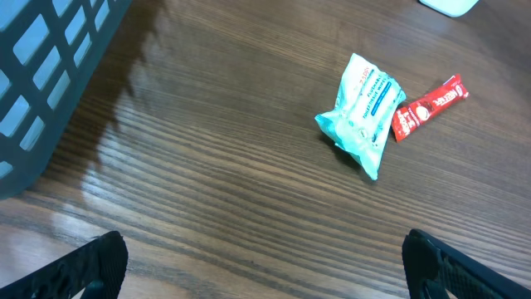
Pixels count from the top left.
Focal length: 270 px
Camera view: the basket at (x=56, y=31) left or right of the gripper? Left, that's it.
distance left right from fingers to the colourful snack bag at (x=357, y=124)? Give it in centimetres. 8.8 cm to the right, approximately.
Please estimate how far the red-and-white packet at (x=413, y=115) lies ahead of the gripper tips along its pointing axis. Give it in centimetres. Still 22.6 cm.
Find the depth of the colourful snack bag at (x=357, y=124). Give it in centimetres. 25.8 cm from the camera.
What up/down adjustment of the end effector, in its own frame, centers it on the basket at (x=56, y=31)? Give it in centimetres. Nudge it 6.6 cm up.
How far to go forward till I'm level with the basket at (x=56, y=31)? Give it in centimetres. Roughly 9.5 cm.
What's the horizontal offset of the red-and-white packet at (x=413, y=115) from the tool tip in this view? Give it in centimetres. Estimate: 17.1 cm to the right.
